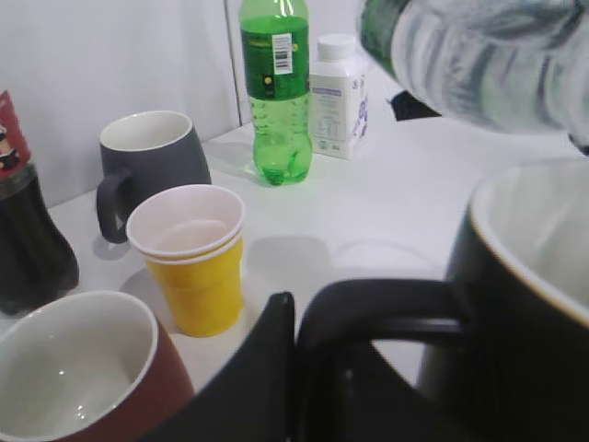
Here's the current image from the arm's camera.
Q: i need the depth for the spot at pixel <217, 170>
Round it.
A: 53 centimetres
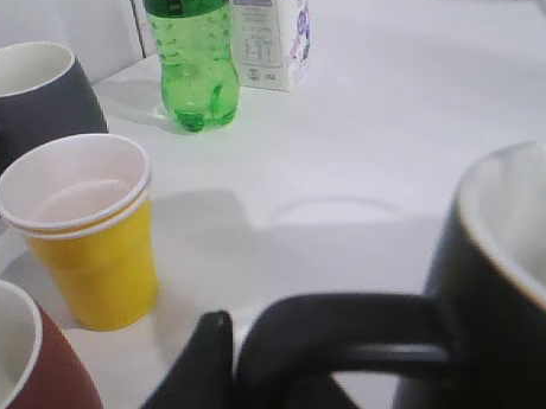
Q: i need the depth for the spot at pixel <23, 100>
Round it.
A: 35 centimetres
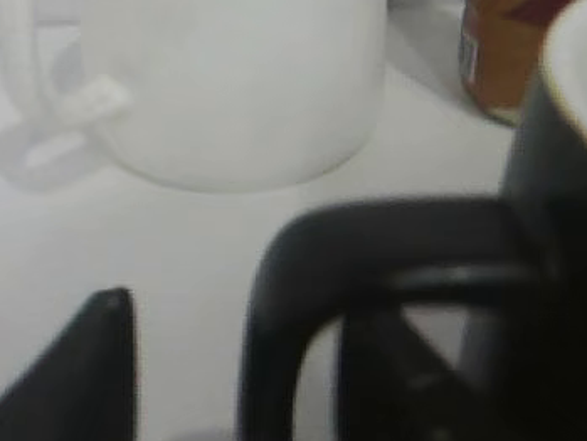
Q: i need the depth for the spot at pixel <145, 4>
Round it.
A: 20 centimetres
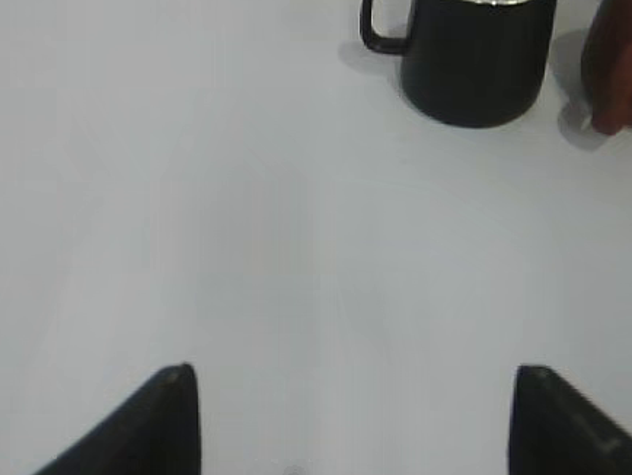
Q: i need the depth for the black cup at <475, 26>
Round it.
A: 40 centimetres
